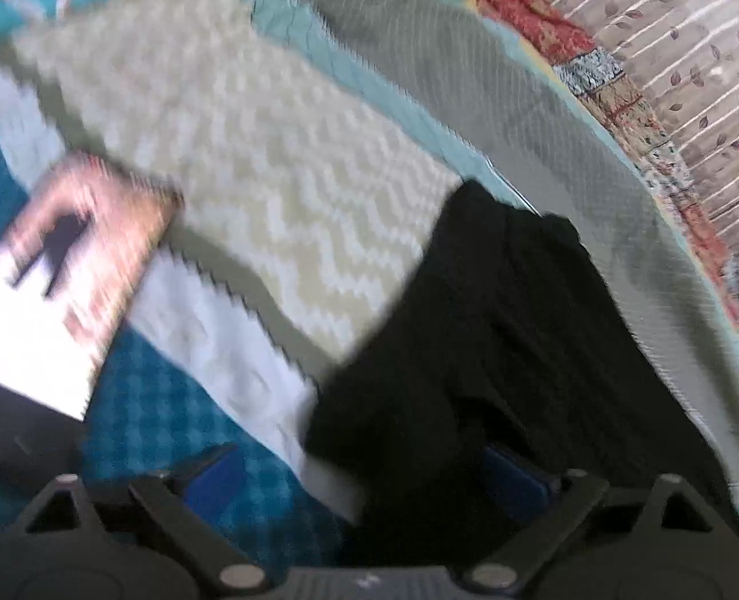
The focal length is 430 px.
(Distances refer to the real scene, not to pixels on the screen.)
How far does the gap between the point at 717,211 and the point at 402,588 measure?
150.0 centimetres

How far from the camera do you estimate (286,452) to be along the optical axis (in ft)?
0.512

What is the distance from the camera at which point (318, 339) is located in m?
0.196

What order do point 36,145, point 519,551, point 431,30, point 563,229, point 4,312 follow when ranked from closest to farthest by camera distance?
point 519,551
point 4,312
point 36,145
point 563,229
point 431,30

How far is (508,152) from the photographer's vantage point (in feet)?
1.624

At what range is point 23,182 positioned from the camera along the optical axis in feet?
0.489

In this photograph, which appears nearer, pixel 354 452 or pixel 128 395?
pixel 128 395

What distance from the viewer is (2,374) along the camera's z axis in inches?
4.30

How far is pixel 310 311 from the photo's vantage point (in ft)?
0.661

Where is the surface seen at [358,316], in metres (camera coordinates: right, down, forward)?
(-0.005, 0.008, 0.216)

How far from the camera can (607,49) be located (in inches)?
34.81

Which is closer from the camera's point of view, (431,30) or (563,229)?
(563,229)

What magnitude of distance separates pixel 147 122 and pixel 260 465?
206 mm

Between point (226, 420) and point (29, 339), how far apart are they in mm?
85

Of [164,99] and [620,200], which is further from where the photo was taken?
[620,200]

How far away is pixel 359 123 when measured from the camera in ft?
1.137

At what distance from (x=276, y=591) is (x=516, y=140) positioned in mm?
568

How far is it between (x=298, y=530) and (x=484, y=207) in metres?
0.284

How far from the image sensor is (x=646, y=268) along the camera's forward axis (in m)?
0.528

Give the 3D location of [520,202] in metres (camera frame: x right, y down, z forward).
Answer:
(0.164, -0.110, 0.439)

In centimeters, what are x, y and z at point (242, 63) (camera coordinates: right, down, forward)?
(-10.6, -20.5, 31.3)

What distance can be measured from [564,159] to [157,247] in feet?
1.735

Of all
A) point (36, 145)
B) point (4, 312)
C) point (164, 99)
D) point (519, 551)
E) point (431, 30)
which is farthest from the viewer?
point (431, 30)
